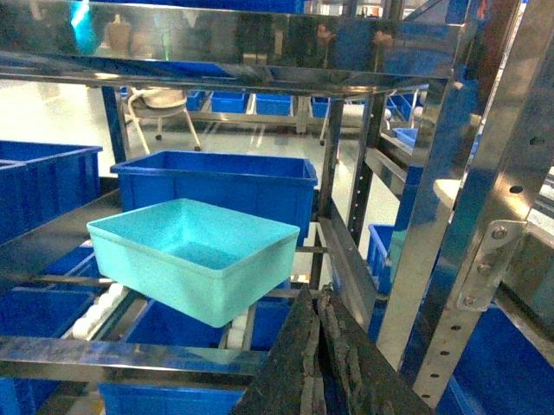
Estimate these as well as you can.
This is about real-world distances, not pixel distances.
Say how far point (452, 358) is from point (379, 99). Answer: 30.4 inches.
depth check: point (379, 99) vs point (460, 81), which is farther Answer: Point (379, 99).
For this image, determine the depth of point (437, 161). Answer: 12.0 inches.
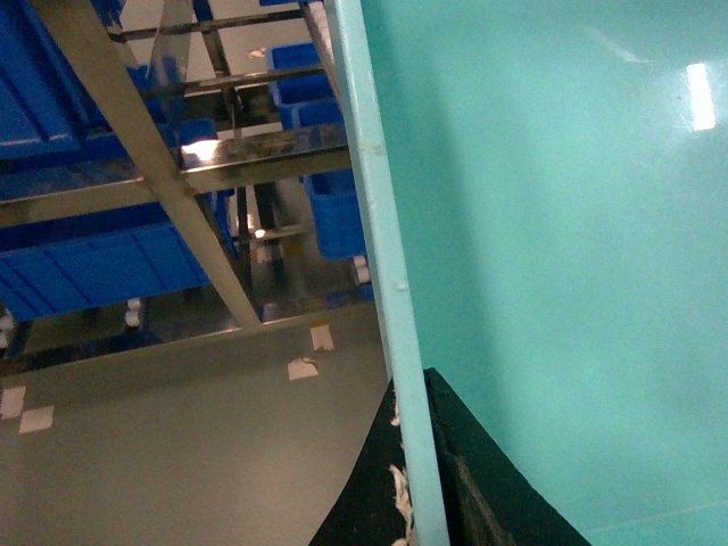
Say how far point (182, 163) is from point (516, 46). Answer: 14.5 inches.
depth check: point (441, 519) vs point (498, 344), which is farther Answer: Point (498, 344).
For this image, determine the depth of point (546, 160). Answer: 7.0 inches.
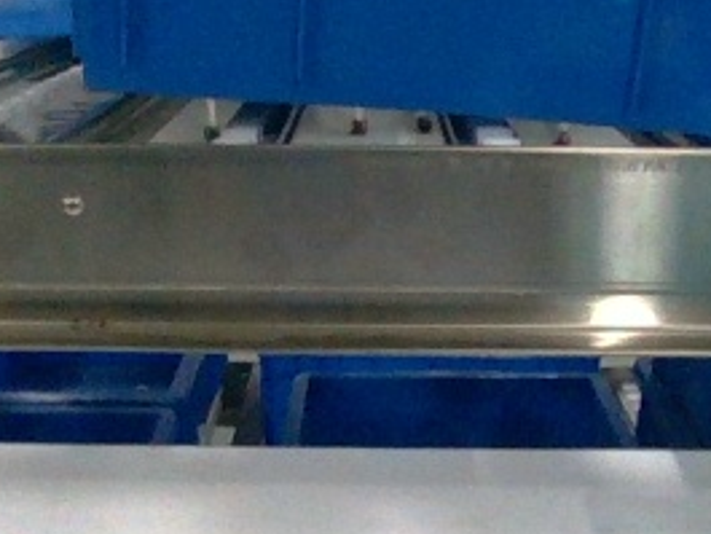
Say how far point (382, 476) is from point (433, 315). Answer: 3.7 inches.
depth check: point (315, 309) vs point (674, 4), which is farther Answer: Point (674, 4).
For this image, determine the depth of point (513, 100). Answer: 25.0 inches.
